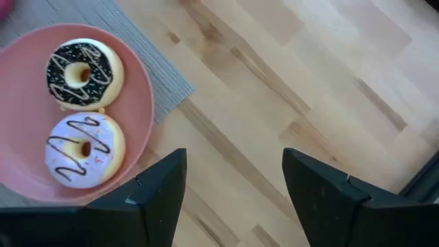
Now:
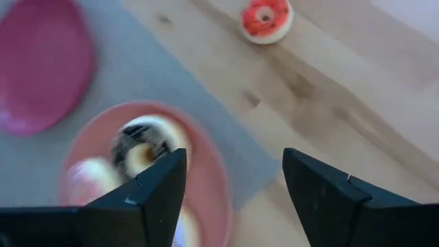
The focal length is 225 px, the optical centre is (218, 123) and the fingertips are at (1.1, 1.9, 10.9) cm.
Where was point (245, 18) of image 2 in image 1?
out of view
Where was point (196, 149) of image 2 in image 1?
[129, 74]
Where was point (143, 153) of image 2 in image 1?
[78, 72]
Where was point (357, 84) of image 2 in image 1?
[248, 35]
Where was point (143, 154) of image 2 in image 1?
[78, 73]
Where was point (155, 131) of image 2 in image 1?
[93, 53]
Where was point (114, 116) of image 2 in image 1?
[48, 35]
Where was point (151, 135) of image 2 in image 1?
[88, 55]
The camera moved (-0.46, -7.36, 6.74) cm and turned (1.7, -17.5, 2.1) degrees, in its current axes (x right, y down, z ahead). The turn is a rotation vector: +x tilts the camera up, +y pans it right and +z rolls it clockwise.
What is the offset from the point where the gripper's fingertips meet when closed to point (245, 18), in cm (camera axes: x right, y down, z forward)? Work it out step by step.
In image 1: out of view, so can't triangulate
Depth ≈ 21.6 cm
Right of the camera ≈ 2.5 cm
Down from the camera ≈ -10.2 cm
Offset = (right, down, depth) − fingertips = (2.5, -10.2, 21.6) − (1.1, 1.9, 10.9) = (1.4, -12.1, 10.7) cm
Between the fingers? no
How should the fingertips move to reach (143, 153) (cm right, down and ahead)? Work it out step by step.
In image 1: (78, 72)
Lens distortion: small
Corrected for the turn = (78, 72) rotated by (-1.7, 17.5, -2.1) degrees = (159, 88)
Disparity in y = 88 − 153 = -65 px
Pixels from centre = 88 − 123 = -35 px
Depth = (focal length × move down − pixels from centre × move ahead) / disparity = (225 × (-7.36) − (-35) × 6.74) / (-65) = (-1656 − (-235.9)) / (-65) = -1420.1 / (-65) = 21.8 cm
Right of the camera = (x − centre x) × depth / focal length = (143 − 218) × 21.8 / 225 = -7.3 cm
Down from the camera = (y − centre y) × depth / focal length = (153 − 123) × 21.8 / 225 = 2.9 cm
Offset = (right, down, depth) − fingertips = (-7.3, 2.9, 21.8) − (1.1, 1.9, 10.9) = (-8.4, 1.0, 10.9) cm
Between the fingers? no
